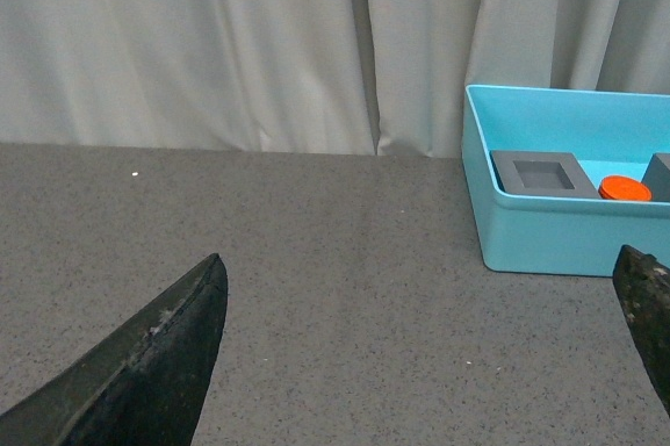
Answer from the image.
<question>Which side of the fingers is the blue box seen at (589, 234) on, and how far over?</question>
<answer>19.3 centimeters right</answer>
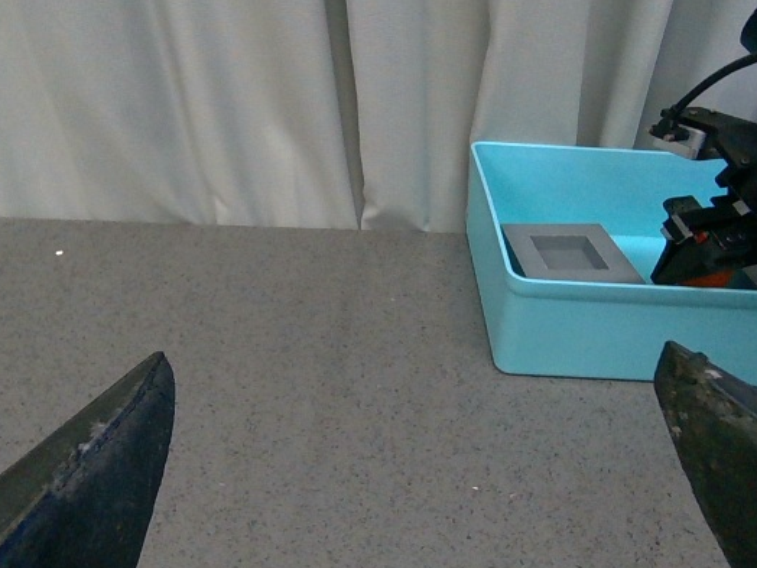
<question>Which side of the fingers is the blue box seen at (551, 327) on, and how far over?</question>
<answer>13.9 centimeters right</answer>
